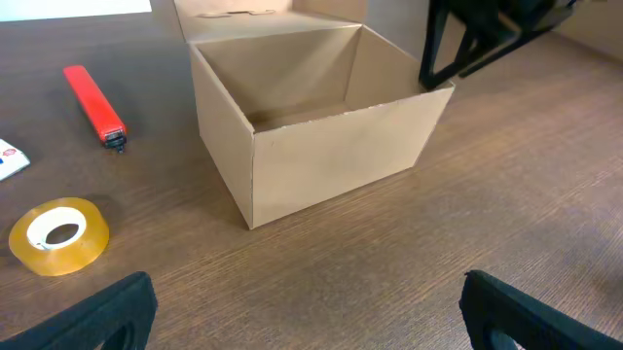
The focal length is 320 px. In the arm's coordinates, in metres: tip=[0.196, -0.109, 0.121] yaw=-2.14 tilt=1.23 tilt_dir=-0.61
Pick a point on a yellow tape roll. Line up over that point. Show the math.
Yellow tape roll: at (53, 259)
Where the gripper would land: below the picture
Gap right in the picture ≈ -0.156 m
Gap up in the picture ≈ 0.062 m
Picture right, in the arm's axes = (cos(yaw), sin(yaw)) = (cos(-2.14), sin(-2.14)) = (-0.539, -0.842)
Picture up, in the arm's axes = (-sin(yaw), cos(yaw)) = (0.842, -0.539)
Move = gap right × picture right + gap up × picture up = -0.156 × (-0.539, -0.842) + 0.062 × (0.842, -0.539) = (0.136, 0.098) m
Goal = tip + move = (0.196, -0.109) + (0.136, 0.098) = (0.332, -0.011) m
Length of the move = √(0.136² + 0.098²) = 0.168 m
Already lined up (within 0.02 m)? 0.168 ≥ 0.02, so no
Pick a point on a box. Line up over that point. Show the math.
Box: at (318, 151)
Where the gripper would land: below the picture
Gap right in the picture ≈ 0.014 m
Gap up in the picture ≈ 0.134 m
Picture right, in the arm's axes = (cos(yaw), sin(yaw)) = (cos(-2.14), sin(-2.14)) = (-0.539, -0.842)
Picture up, in the arm's axes = (-sin(yaw), cos(yaw)) = (0.842, -0.539)
Move = gap right × picture right + gap up × picture up = 0.014 × (-0.539, -0.842) + 0.134 × (0.842, -0.539) = (0.105, -0.084) m
Goal = tip + move = (0.196, -0.109) + (0.105, -0.084) = (0.301, -0.193) m
Length of the move = √(0.105² + (-0.084)²) = 0.134 m
Already lined up (within 0.02 m)? 0.134 ≥ 0.02, so no
